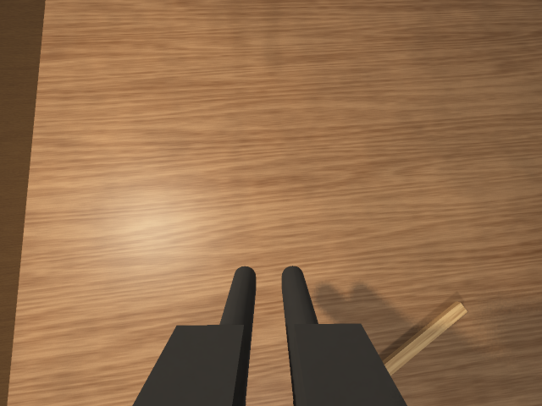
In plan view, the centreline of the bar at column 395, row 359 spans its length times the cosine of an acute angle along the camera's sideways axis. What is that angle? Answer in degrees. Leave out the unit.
33
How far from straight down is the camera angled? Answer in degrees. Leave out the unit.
12
